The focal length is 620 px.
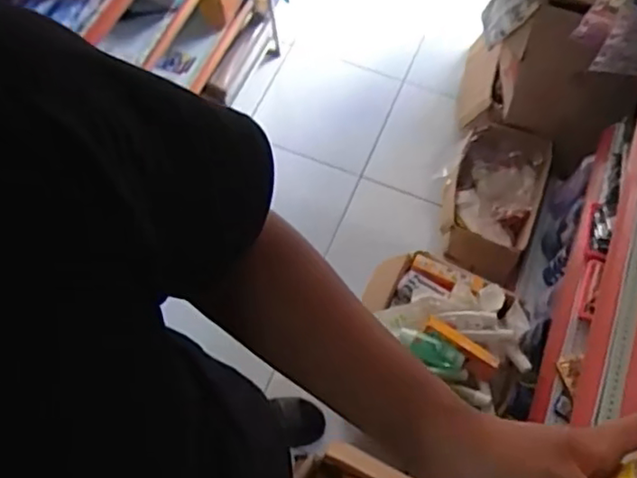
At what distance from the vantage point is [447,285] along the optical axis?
1.344 meters

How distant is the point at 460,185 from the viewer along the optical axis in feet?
5.877

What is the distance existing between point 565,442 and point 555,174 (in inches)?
56.92

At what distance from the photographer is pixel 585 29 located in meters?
1.404

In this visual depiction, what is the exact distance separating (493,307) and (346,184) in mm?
737

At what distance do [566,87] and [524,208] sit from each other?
0.328m

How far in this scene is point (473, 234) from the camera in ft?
5.337

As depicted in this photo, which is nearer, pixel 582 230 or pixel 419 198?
pixel 582 230

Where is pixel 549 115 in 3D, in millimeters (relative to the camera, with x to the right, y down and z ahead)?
(618, -330, 1663)

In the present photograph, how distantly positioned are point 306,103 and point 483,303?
100.0cm

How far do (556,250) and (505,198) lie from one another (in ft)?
0.693

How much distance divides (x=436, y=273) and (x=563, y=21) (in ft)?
2.232

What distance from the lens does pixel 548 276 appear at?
1.584m

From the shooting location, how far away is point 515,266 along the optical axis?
1650 mm

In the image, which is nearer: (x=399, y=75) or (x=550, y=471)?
(x=550, y=471)

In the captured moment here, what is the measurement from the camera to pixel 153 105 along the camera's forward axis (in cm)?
34.1

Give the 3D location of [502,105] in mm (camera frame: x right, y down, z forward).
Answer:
(513, -372, 1734)

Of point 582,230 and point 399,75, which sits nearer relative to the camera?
point 582,230

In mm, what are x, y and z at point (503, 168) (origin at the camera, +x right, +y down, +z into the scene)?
(519, -199, 1745)

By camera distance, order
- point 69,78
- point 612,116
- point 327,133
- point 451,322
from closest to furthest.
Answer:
point 69,78, point 451,322, point 612,116, point 327,133

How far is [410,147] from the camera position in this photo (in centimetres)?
188.9

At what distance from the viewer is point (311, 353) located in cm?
46.2

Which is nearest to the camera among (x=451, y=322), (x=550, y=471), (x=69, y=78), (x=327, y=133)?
(x=69, y=78)
